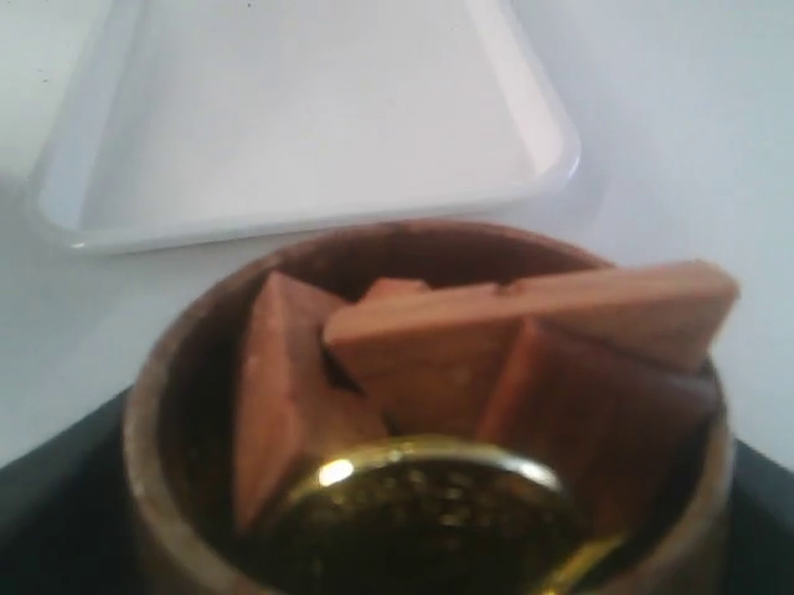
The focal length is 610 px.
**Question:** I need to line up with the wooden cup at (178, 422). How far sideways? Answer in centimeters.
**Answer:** From here, 2.9 cm left.

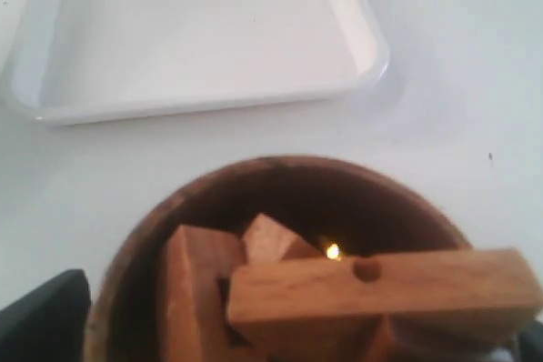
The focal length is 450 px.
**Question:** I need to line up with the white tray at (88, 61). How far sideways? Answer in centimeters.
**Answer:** From here, 8.7 cm left.

